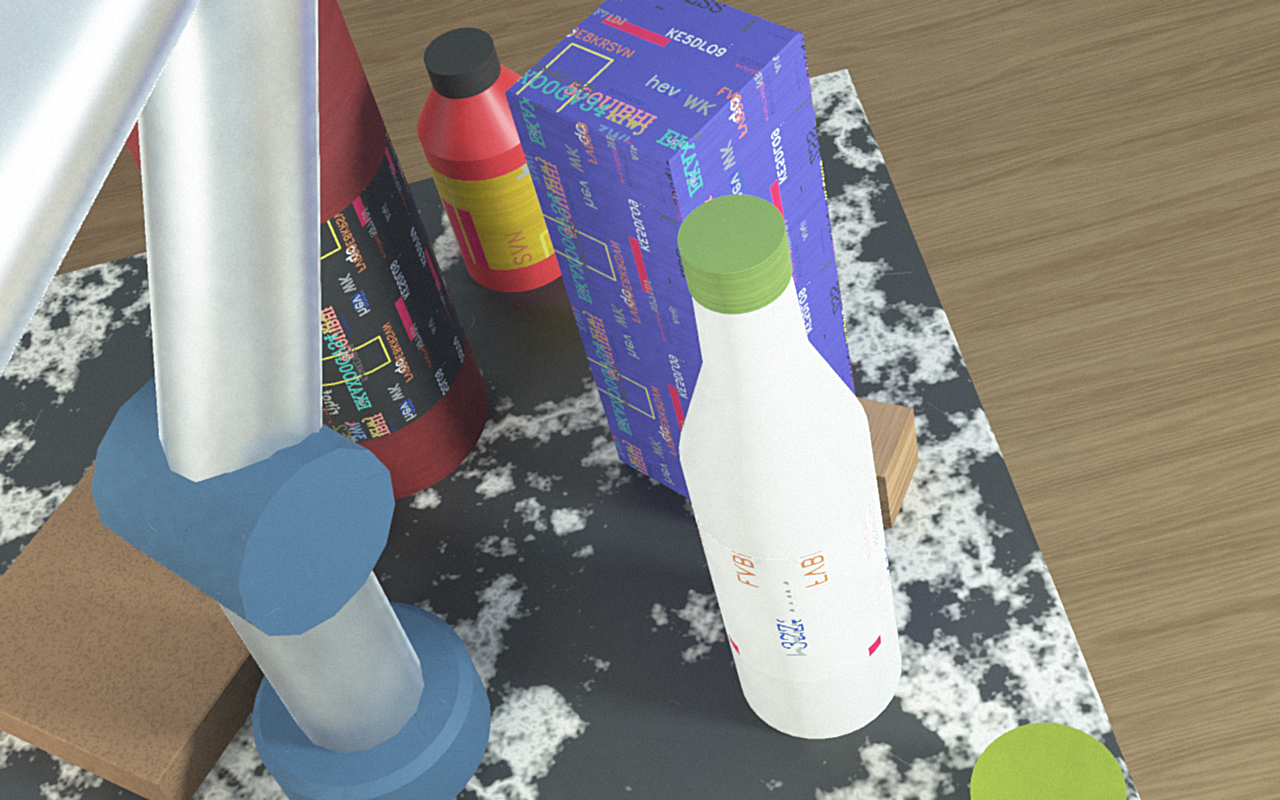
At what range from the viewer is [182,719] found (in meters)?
0.69

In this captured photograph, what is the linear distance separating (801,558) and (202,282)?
0.20 meters

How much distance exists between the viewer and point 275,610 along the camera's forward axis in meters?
0.55

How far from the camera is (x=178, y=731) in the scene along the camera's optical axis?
68.2 centimetres

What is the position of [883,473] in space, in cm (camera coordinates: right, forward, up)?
(9.1, 68.7, -2.8)

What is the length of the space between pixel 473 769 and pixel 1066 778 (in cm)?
21.3

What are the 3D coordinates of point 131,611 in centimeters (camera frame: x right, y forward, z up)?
(-20.1, 72.3, -8.4)

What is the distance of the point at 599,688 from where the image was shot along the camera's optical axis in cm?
69.1

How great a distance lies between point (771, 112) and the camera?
1.974ft

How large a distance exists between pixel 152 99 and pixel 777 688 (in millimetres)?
296

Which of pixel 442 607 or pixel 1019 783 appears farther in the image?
pixel 442 607

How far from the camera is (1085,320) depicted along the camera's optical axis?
5.205ft

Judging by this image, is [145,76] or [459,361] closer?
[145,76]

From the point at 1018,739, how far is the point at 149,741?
1.042ft

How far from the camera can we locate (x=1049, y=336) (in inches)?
62.30

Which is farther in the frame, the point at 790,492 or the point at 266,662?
the point at 266,662

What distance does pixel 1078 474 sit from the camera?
58.51 inches
